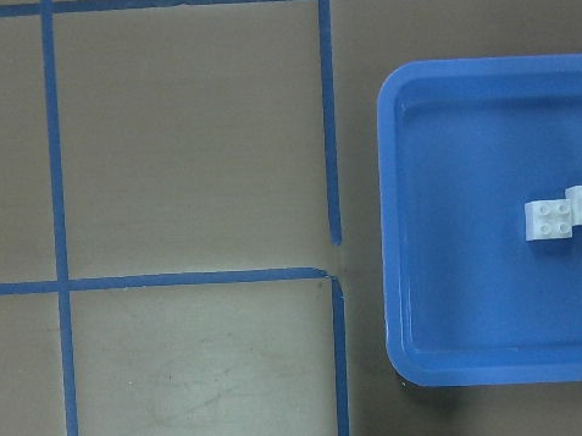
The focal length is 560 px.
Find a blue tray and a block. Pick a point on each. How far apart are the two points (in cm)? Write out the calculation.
Blue tray: at (482, 137), depth ≈ 48.8 cm
Block: at (549, 219), depth ≈ 46.8 cm
Gap in the image plane ≈ 8.9 cm
Depth gap = 48.8 - 46.8 = 2.0 cm
Total distance = √(gap in the image plane² + depth gap²) = √(8.9² + 2.0²) = 9.1 cm
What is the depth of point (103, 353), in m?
0.504
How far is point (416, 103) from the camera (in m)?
0.486
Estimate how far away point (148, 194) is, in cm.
50.0
